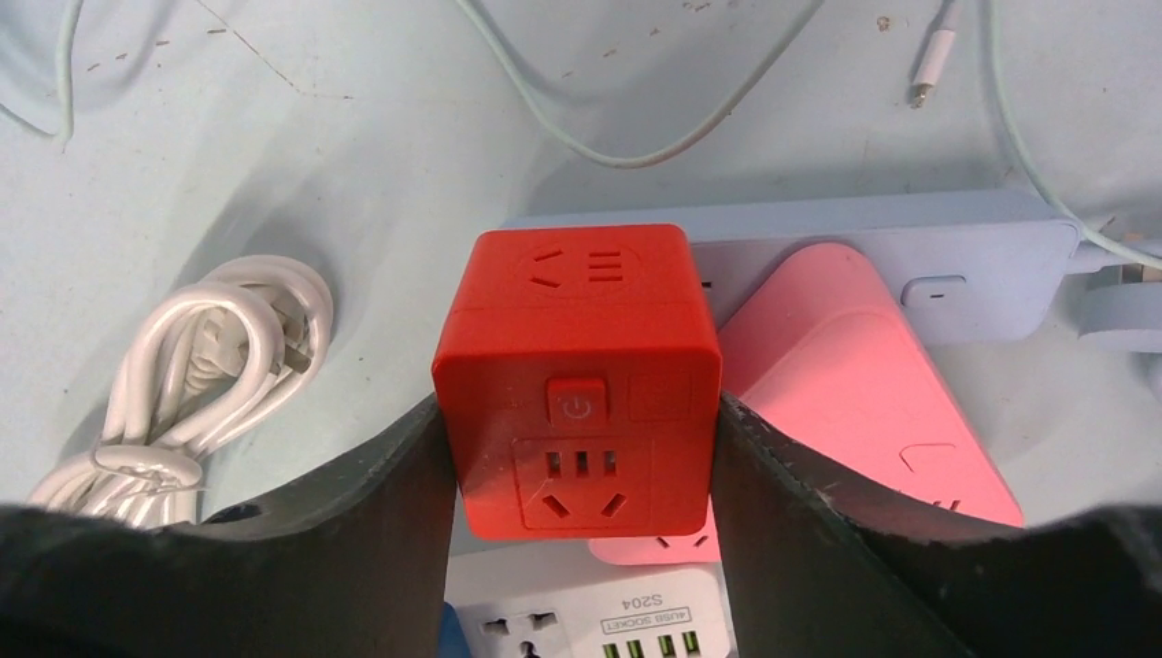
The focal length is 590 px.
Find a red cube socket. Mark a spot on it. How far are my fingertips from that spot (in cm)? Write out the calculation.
Where the fingertips would meet: at (583, 399), depth ~ 14.9 cm
Red cube socket: at (578, 362), depth ~ 11.4 cm
Forward = object depth - fingertip depth = 11.4 - 14.9 = -3.5 cm
Right of the fingertips ~ -0.1 cm
Down from the fingertips ~ -1.1 cm
Distance = sqrt(forward**2 + right**2 + down**2) = sqrt((-3.5)**2 + (-0.1)**2 + (-1.1)**2) = 3.7 cm
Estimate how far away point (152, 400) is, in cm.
20.0
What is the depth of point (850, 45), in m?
0.185
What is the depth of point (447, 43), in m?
0.189
